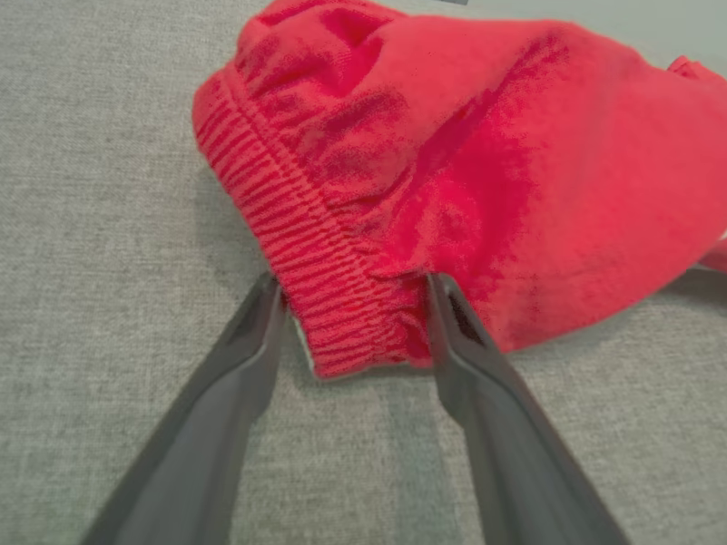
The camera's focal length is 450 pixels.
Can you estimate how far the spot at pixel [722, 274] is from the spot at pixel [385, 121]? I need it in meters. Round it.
0.15 meters

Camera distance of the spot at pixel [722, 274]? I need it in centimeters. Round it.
17 centimeters

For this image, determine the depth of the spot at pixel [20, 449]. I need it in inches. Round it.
3 inches

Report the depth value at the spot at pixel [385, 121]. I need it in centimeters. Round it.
9 centimeters

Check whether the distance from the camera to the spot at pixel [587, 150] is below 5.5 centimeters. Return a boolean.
False

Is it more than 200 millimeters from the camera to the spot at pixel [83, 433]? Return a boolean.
False

